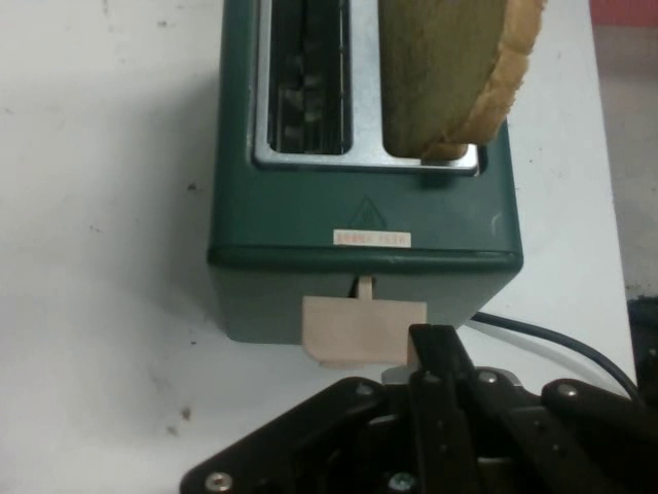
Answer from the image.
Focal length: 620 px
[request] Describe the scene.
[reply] A kitchen appliance with two slots sits on a scuffed white surface, with a slice of bread in the right slot. A black robotic gripper reaches in from the bottom, near the beige lever on the front. A dark cord runs off to the right.
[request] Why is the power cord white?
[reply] It isn't; the cord is dark.
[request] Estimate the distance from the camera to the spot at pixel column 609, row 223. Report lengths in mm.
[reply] 418 mm
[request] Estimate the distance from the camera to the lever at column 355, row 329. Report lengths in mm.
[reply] 242 mm
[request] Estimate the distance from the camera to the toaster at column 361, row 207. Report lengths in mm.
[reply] 246 mm
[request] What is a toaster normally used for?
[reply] It is used to brown slices of bread with heat.
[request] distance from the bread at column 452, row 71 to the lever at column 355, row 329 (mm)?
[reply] 104 mm
